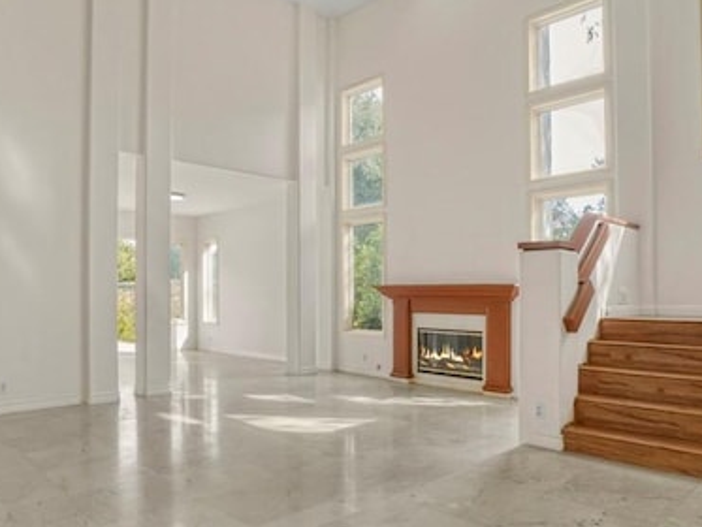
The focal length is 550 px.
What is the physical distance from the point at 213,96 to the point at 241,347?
5.10 meters

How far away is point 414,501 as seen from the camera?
2918 mm

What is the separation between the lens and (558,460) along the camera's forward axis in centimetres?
359

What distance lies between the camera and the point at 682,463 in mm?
3222

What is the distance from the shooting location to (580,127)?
587 centimetres

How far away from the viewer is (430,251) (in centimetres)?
712

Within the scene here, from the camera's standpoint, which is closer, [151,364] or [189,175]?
[151,364]

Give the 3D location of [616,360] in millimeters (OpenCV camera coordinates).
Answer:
(2084, 763, 4096)

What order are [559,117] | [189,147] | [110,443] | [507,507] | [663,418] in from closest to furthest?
[507,507] → [663,418] → [110,443] → [559,117] → [189,147]

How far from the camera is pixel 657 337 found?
4155 millimetres

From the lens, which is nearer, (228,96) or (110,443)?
(110,443)

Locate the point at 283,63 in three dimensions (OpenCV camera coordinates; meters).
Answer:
(-0.95, -2.90, 8.30)

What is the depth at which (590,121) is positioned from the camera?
5800mm

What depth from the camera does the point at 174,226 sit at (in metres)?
12.1

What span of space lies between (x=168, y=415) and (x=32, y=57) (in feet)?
12.9

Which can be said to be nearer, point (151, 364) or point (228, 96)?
point (151, 364)

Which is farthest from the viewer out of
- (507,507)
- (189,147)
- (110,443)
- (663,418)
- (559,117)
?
(189,147)

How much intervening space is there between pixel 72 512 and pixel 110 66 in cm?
513

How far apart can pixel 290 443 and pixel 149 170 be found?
3971 mm

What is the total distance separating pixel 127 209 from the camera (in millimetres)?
10974

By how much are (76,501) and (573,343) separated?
343 centimetres

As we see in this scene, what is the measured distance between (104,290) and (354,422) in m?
3.25

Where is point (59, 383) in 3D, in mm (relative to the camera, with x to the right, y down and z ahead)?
(-3061, 1283, 5989)
